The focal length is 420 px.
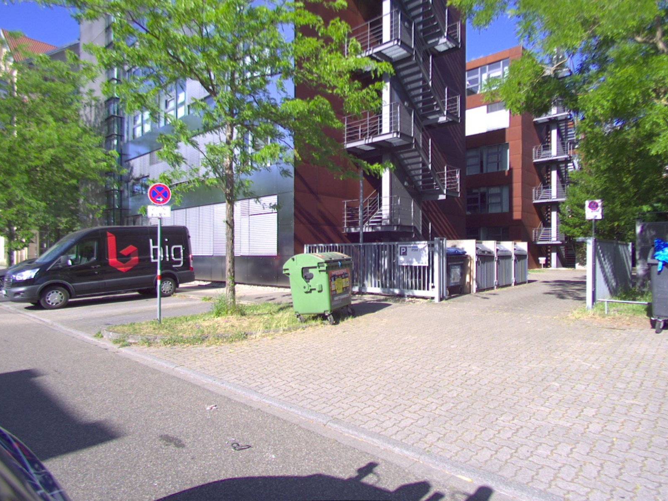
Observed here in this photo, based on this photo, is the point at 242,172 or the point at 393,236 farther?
the point at 393,236

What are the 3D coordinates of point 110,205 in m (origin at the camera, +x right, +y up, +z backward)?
(-13.84, 2.74, -26.56)

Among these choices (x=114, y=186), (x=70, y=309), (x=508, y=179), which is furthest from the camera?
(x=508, y=179)

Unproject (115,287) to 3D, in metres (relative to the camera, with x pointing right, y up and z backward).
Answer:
(-7.03, -1.18, -13.81)

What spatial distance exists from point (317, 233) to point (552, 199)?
82.2ft

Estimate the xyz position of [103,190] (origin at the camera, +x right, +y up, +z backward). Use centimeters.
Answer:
(-1403, 358, -2608)

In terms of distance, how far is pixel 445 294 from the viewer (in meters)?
11.2

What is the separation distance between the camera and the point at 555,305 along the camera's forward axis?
33.8 ft

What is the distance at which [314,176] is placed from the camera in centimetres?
1555

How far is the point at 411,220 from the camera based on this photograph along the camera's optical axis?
609 inches

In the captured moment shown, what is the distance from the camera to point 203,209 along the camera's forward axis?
19183mm

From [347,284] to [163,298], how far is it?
8797 mm

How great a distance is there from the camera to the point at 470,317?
8.93m

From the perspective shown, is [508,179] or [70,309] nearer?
[70,309]

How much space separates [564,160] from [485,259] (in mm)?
24396

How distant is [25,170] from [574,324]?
2263cm

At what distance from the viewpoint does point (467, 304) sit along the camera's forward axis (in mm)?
10713

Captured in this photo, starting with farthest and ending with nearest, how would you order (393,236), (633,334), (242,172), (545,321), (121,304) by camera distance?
(393,236) > (121,304) > (242,172) > (545,321) > (633,334)

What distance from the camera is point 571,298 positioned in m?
12.0

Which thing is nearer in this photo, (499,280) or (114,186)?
(499,280)

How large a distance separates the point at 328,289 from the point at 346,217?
8666 mm

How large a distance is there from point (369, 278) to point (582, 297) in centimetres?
638

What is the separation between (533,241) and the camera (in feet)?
109
